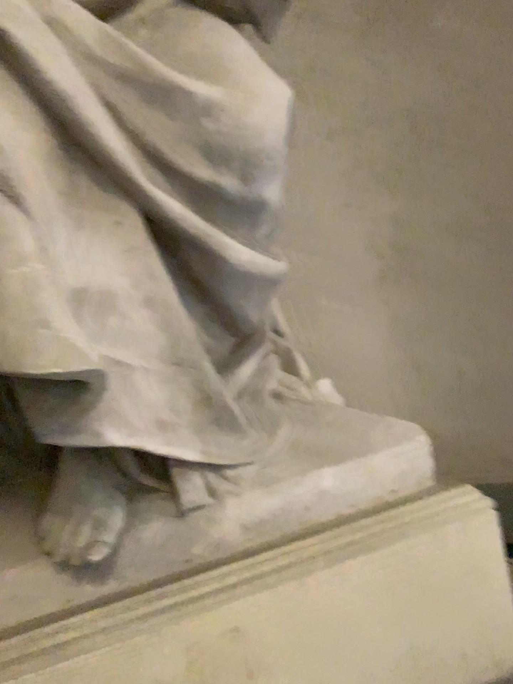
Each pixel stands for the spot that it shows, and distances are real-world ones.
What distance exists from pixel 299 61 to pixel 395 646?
2.16 metres

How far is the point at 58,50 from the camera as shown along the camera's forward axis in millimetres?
1015

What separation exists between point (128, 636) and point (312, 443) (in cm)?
64

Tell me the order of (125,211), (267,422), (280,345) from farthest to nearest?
1. (280,345)
2. (267,422)
3. (125,211)

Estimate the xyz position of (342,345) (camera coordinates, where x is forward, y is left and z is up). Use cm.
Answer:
(243, -36, -2)

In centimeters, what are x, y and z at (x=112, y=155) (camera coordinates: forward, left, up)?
(104, 26, 34)

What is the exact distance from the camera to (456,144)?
2.19 metres

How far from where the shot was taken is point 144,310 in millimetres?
1173

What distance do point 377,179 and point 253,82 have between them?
3.99ft

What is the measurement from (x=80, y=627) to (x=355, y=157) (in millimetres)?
1951

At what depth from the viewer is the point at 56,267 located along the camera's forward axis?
100cm

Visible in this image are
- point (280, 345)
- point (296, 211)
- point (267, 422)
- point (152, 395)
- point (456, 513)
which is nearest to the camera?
point (152, 395)

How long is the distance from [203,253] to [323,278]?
1246mm

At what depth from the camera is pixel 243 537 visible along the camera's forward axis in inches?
55.3

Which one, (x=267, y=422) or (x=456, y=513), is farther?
(x=267, y=422)

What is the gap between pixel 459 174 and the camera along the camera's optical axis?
2.20 metres

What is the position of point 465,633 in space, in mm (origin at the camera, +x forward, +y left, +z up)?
(1473, -534, -755)

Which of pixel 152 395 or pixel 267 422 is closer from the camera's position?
pixel 152 395

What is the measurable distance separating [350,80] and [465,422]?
1.47 metres

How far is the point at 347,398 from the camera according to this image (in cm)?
244

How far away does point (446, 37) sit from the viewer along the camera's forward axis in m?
2.16

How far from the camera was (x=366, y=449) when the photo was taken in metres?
1.54

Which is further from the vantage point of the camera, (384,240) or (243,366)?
(384,240)
